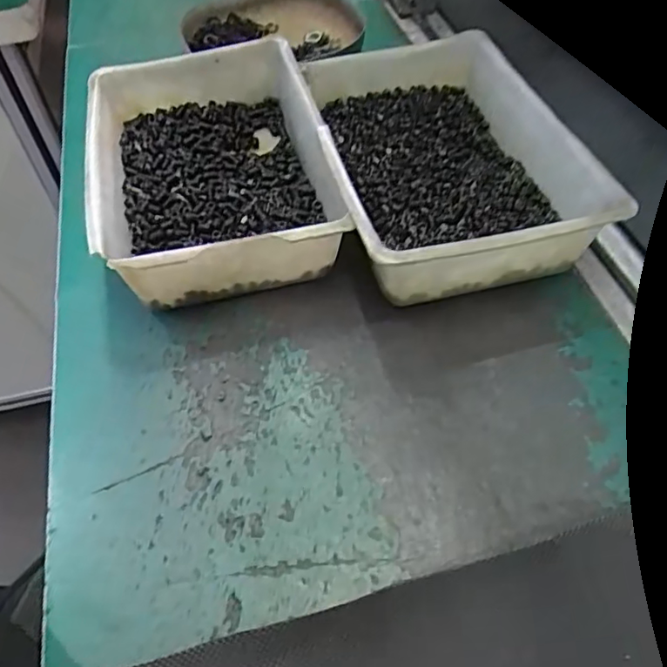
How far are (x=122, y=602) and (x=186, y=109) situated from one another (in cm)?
31.8

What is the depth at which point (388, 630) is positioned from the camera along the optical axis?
0.218 metres

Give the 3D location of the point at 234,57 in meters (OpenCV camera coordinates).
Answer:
(-0.067, -0.189, 0.389)

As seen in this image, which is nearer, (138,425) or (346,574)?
(346,574)

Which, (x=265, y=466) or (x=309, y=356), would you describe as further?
(x=309, y=356)

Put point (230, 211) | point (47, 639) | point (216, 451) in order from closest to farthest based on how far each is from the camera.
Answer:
1. point (47, 639)
2. point (216, 451)
3. point (230, 211)

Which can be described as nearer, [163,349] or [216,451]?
[216,451]

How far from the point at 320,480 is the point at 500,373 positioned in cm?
10.8

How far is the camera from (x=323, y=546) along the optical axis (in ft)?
0.811

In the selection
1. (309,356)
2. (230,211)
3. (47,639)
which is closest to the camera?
(47,639)

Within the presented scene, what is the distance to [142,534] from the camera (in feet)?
0.833

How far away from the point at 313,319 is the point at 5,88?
0.523 meters

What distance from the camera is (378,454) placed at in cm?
27.0

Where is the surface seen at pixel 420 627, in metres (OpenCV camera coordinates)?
(0.033, 0.112, 0.218)

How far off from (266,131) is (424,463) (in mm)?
269

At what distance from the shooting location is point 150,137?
382mm

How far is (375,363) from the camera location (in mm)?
304

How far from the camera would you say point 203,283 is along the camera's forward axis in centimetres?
31.1

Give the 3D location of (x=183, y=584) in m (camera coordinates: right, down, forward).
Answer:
(-0.064, 0.106, 0.241)

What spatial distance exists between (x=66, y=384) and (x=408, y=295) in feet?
0.611

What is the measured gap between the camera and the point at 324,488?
0.262 meters

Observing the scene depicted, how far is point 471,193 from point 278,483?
0.675ft

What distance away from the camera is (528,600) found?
0.725 feet
